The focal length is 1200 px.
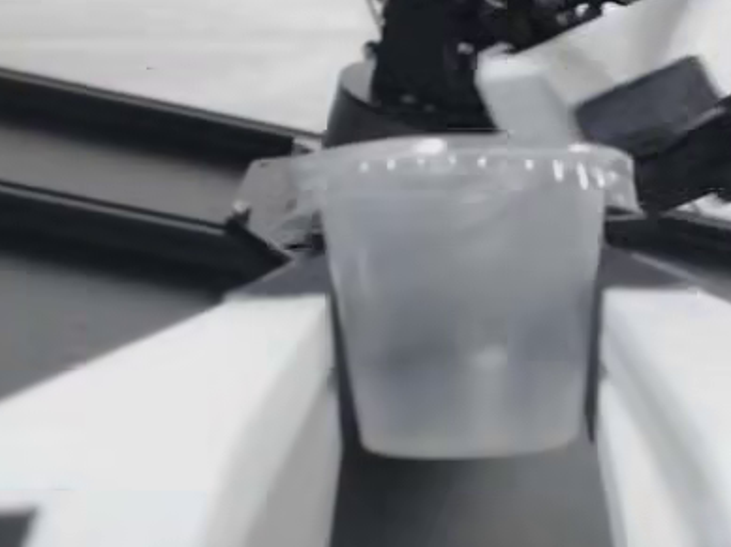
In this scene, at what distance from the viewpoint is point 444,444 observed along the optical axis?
112 millimetres

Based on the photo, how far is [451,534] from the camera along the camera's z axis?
44.3 cm

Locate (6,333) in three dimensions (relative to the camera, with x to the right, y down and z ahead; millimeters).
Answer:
(-144, 24, 504)

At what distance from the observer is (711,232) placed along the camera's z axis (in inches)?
29.17

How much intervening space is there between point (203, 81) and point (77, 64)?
8.9 cm

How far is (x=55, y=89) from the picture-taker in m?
0.73

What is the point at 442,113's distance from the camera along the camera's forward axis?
56.1 centimetres

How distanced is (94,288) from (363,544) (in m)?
0.19

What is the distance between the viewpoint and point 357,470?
47.1cm

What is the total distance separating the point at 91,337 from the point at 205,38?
424 millimetres

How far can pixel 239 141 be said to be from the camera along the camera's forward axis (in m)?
0.74

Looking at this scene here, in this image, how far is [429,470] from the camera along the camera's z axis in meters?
0.48

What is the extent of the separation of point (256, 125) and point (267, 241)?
196 mm

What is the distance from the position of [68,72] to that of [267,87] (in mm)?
142

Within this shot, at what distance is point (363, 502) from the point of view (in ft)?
1.49

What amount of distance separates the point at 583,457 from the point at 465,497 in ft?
0.22

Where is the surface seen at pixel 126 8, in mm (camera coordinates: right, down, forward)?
(-170, -190, 870)

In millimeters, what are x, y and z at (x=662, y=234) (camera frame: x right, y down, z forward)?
(186, -25, 742)
